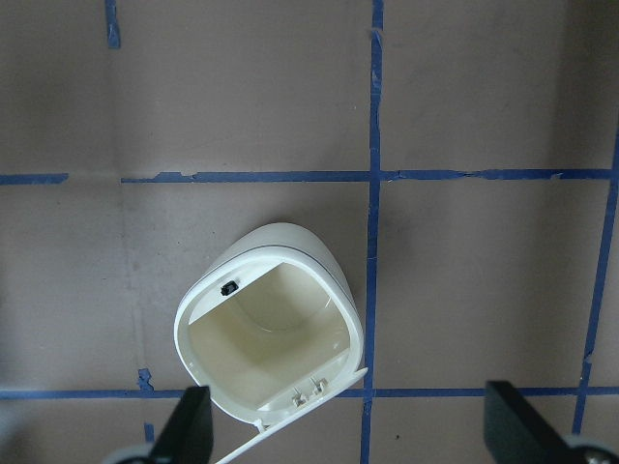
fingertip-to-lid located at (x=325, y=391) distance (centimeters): 18.8
